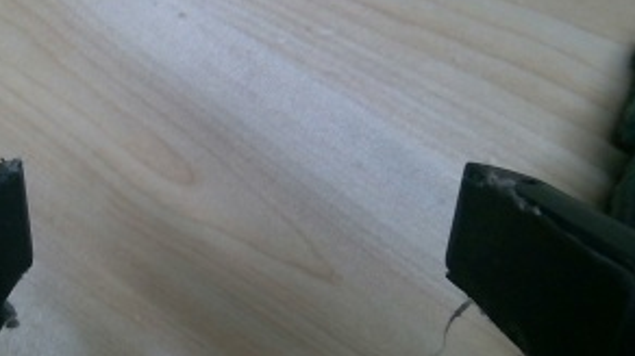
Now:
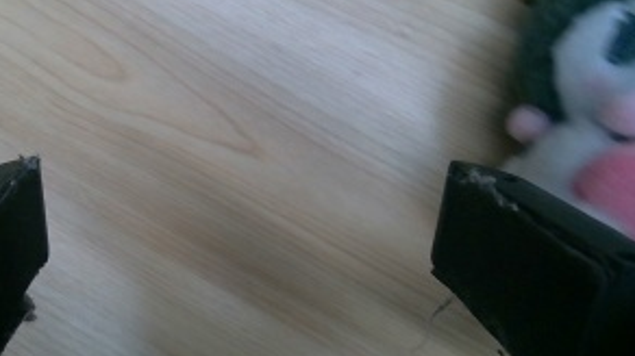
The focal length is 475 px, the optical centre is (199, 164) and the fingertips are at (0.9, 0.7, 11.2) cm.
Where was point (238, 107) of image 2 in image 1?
[315, 226]
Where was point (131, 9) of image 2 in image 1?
[207, 108]
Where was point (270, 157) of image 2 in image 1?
[347, 284]
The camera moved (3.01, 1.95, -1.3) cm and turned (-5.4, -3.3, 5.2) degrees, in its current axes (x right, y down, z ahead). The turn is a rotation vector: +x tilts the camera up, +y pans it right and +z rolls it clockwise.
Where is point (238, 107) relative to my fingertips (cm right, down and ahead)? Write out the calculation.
Same point in image 1: (315, 226)
Lens distortion: small
Without the rotation = (315, 226) rotated by (5.4, 3.3, -5.2) degrees = (347, 169)
Disparity in x = 347 - 238 = 109 px
Pixels from centre = 347 - 199 = 148 px
Depth = (focal length · move right - pixels from centre · move ahead) / disparity = (475 · 3.01 - 148 · (-1.3)) / 109 = (1429.75 - (-192.4)) / 109 = 1622.15 / 109 = 14.9 cm
Right of the camera = (x - centre x) · depth / focal length = (238 - 199) · 14.9 / 475 = 1.2 cm
Down from the camera = (y - centre y) · depth / focal length = (107 - 164) · 14.9 / 475 = -1.8 cm
From the fingertips = (right, down, depth) - fingertips = (1.2, -1.8, 14.9) - (0.9, 0.7, 11.2) = (0.3, -2.5, 3.7) cm
If I closed now, would that point be between the fingertips? no
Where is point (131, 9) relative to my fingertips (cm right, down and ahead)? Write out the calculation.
Same point in image 1: (207, 108)
Lens distortion: small
Without the rotation = (207, 108) rotated by (5.4, 3.3, -5.2) degrees = (227, 60)
Disparity in x = 227 - 131 = 96 px
Pixels from centre = 227 - 199 = 28 px
Depth = (focal length · move right - pixels from centre · move ahead) / disparity = (475 · 3.01 - 28 · (-1.3)) / 96 = (1429.75 - (-36.4)) / 96 = 1466.15 / 96 = 15.3 cm
Right of the camera = (x - centre x) · depth / focal length = (131 - 199) · 15.3 / 475 = -2.2 cm
Down from the camera = (y - centre y) · depth / focal length = (9 - 164) · 15.3 / 475 = -5.0 cm
From the fingertips = (right, down, depth) - fingertips = (-2.2, -5.0, 15.3) - (0.9, 0.7, 11.2) = (-3.1, -5.7, 4.1) cm
If I closed now, would that point be between the fingertips? no
